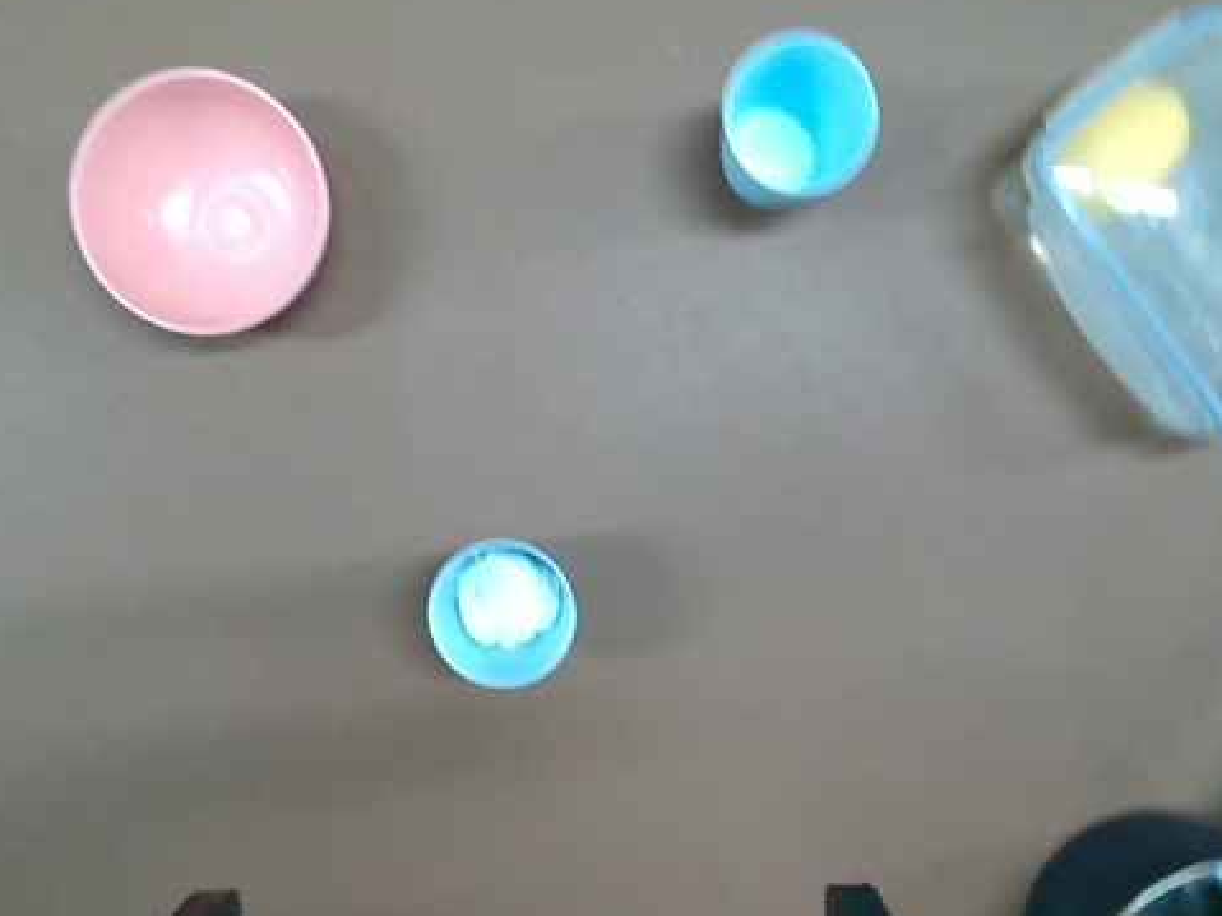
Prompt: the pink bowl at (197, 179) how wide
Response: Probably around 0.134 meters.

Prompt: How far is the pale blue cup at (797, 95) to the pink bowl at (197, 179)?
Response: It comes to 0.334 meters.

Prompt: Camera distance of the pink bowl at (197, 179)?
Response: 0.544 meters from the camera.

